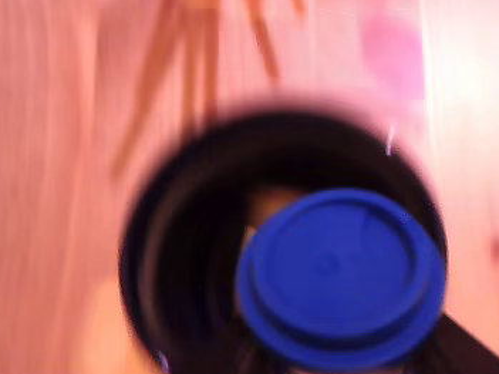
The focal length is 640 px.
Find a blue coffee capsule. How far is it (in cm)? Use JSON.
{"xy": [341, 275], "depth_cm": 10.9}
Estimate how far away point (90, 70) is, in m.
0.277
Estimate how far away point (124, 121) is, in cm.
27.1
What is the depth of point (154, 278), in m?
0.171
